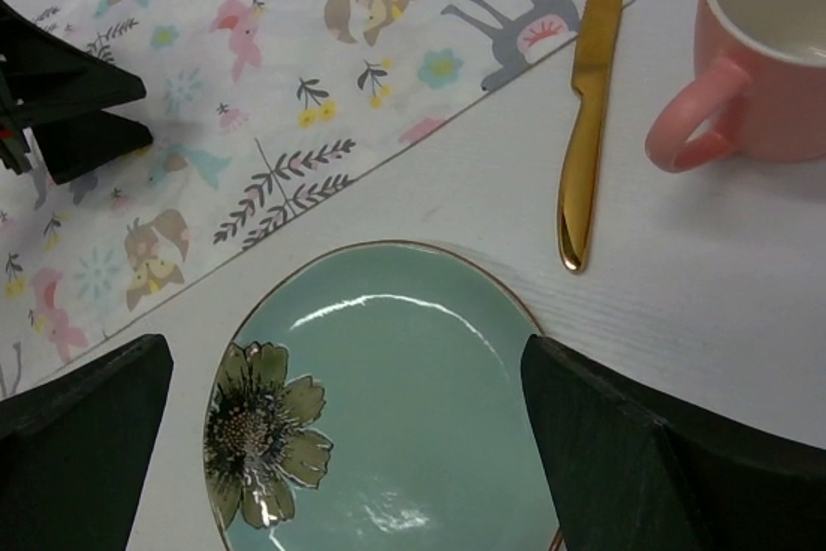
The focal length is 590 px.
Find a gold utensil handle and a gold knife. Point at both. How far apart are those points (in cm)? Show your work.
Gold utensil handle: at (581, 162), depth: about 29.9 cm
Gold knife: at (605, 0), depth: about 31.7 cm
Offset across the image: about 9.3 cm
Depth offset = 31.7 - 29.9 = 1.8 cm
Straight-line distance = sqrt(offset across the image^2 + depth offset^2) = sqrt(9.3^2 + 1.8^2) = 9.5 cm
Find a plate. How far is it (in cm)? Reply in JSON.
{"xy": [379, 491], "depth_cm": 30.1}
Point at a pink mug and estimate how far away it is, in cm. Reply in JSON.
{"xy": [757, 90], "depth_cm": 20.3}
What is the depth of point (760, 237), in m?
0.260
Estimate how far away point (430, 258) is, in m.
0.304
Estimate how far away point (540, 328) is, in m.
0.291
